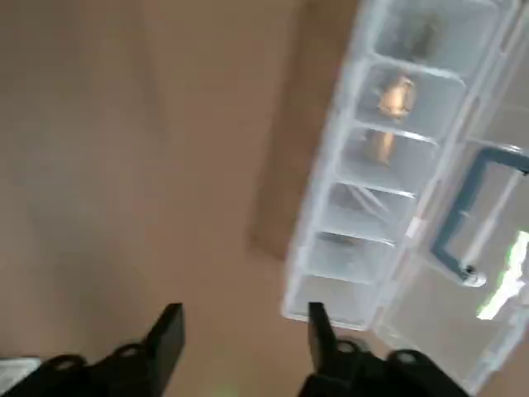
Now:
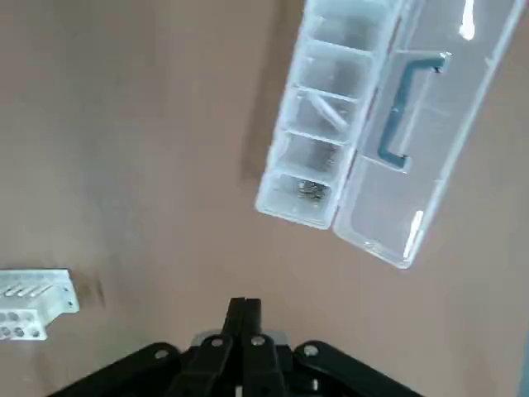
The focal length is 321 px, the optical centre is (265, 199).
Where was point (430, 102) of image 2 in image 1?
[503, 198]
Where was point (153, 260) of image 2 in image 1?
hidden
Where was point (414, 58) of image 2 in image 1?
[489, 146]
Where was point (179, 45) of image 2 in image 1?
[164, 99]
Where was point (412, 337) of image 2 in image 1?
hidden
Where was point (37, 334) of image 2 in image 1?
out of view
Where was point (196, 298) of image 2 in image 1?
[203, 370]
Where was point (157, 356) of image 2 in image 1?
on the gripper
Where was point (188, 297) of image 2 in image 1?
[193, 369]
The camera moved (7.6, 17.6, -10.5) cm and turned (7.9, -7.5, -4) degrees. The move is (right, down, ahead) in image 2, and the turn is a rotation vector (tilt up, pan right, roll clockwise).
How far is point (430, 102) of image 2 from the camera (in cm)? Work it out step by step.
In image 1: (503, 198)
Lens distortion: small
With the camera's turn undone = (503, 198) rotated by (-7.9, 7.5, 4) degrees = (577, 266)
Disparity in y = 266 - 102 = 164 px
Pixels from centre = 266 - 199 = 67 px
Depth = (focal length * move down - pixels from centre * move ahead) / disparity = (321 * 17.6 - 67 * (-10.5)) / 164 = (5649.6 - (-703.5)) / 164 = 6353.1 / 164 = 38.7 cm
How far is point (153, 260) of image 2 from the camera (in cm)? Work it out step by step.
In image 1: hidden, so can't triangulate
Estimated depth ~ 62.9 cm
